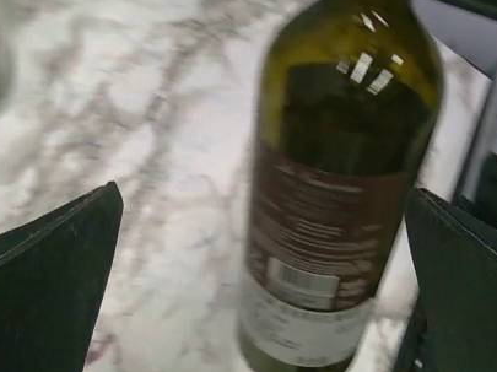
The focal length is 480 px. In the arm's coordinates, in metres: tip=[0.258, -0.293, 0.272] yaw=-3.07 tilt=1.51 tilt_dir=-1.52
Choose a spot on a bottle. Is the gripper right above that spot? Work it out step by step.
Bottle: at (334, 206)
Spot straight below the gripper: (141, 363)
Error right in the image: about 0.034 m
Error up in the image: about 0.013 m
Image right, in the arm's axes = (cos(yaw), sin(yaw)) = (cos(-3.07), sin(-3.07)) = (-0.997, -0.072)
Image up, in the arm's axes = (-sin(yaw), cos(yaw)) = (0.072, -0.997)
Move = error right * image right + error up * image up = 0.034 * (-0.997, -0.072) + 0.013 * (0.072, -0.997) = (-0.033, -0.015) m
New position = tip + move = (0.258, -0.293) + (-0.033, -0.015) = (0.225, -0.308) m
Length of the move = sqrt((-0.033)^2 + (-0.015)^2) = 0.036 m
Lined up (within 0.02 m)? 0.036 >= 0.02, so no
